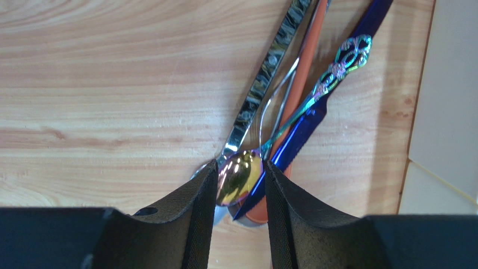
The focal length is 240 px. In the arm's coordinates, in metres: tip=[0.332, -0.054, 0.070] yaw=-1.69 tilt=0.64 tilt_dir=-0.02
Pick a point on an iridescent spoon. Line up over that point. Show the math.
Iridescent spoon: at (240, 178)
Spot straight below the gripper: (246, 141)
Error right in the image ≈ -0.004 m
Error up in the image ≈ -0.026 m
Image right, in the arm's axes = (cos(yaw), sin(yaw)) = (cos(-1.69), sin(-1.69)) = (-0.119, -0.993)
Image up, in the arm's axes = (-sin(yaw), cos(yaw)) = (0.993, -0.119)
Move = error right × image right + error up × image up = -0.004 × (-0.119, -0.993) + (-0.026) × (0.993, -0.119) = (-0.025, 0.007) m
Goal = tip + move = (0.332, -0.054) + (-0.025, 0.007) = (0.307, -0.047) m
Length of the move = √((-0.025)² + 0.007²) = 0.026 m
Already lined up (within 0.02 m)? 0.026 ≥ 0.02, so no
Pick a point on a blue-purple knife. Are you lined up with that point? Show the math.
Blue-purple knife: at (306, 126)
Spot straight below the gripper: (246, 141)
Error right in the image ≈ 0.046 m
Error up in the image ≈ 0.018 m
Image right, in the arm's axes = (cos(yaw), sin(yaw)) = (cos(-1.69), sin(-1.69)) = (-0.119, -0.993)
Image up, in the arm's axes = (-sin(yaw), cos(yaw)) = (0.993, -0.119)
Move = error right × image right + error up × image up = 0.046 × (-0.119, -0.993) + 0.018 × (0.993, -0.119) = (0.012, -0.048) m
Goal = tip + move = (0.332, -0.054) + (0.012, -0.048) = (0.344, -0.102) m
Length of the move = √(0.012² + (-0.048)²) = 0.049 m
Lined up (within 0.02 m)? 0.049 ≥ 0.02, so no
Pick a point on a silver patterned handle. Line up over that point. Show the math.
Silver patterned handle: at (263, 89)
Spot straight below the gripper: (246, 141)
Error right in the image ≈ 0.013 m
Error up in the image ≈ 0.045 m
Image right, in the arm's axes = (cos(yaw), sin(yaw)) = (cos(-1.69), sin(-1.69)) = (-0.119, -0.993)
Image up, in the arm's axes = (-sin(yaw), cos(yaw)) = (0.993, -0.119)
Move = error right × image right + error up × image up = 0.013 × (-0.119, -0.993) + 0.045 × (0.993, -0.119) = (0.043, -0.018) m
Goal = tip + move = (0.332, -0.054) + (0.043, -0.018) = (0.375, -0.072) m
Length of the move = √(0.043² + (-0.018)²) = 0.047 m
Already lined up (within 0.02 m)? 0.047 ≥ 0.02, so no
